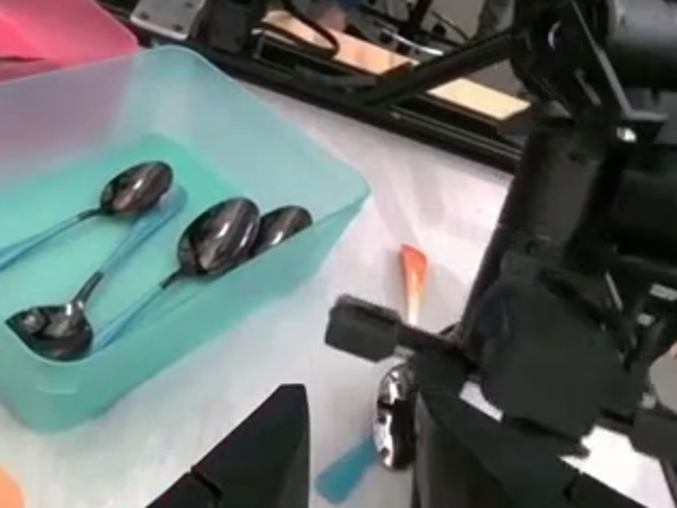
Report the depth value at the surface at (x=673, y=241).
About 27.0cm.
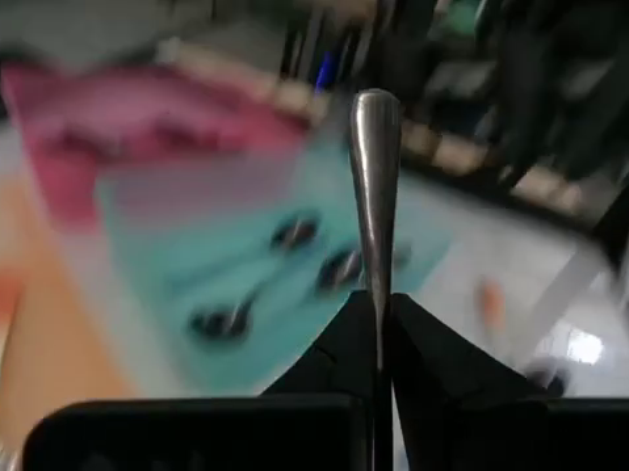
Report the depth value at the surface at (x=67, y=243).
About 35.8cm.
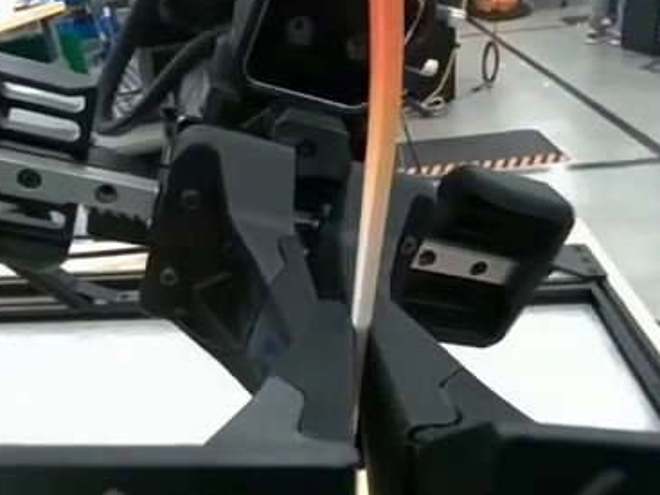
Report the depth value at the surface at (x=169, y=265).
About 16.2cm.
